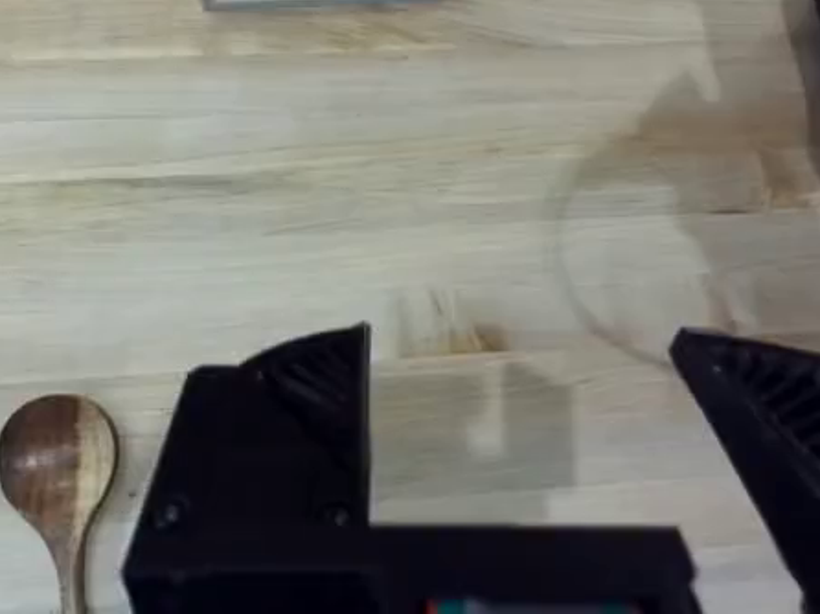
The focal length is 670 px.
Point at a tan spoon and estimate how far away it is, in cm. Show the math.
Pixel: (57, 438)
Endpoints: (2, 490), (96, 510)
Span in the image = sqrt((96 - 2)^2 + (510 - 490)^2) = 96 px
Real span ≈ 5.8 cm
Depth = focal length * real span / span in the image = 670 * 5.8 / 96 = 40.5 cm
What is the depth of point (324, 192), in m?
0.475
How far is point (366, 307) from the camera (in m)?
0.458
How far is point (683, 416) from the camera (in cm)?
45.5
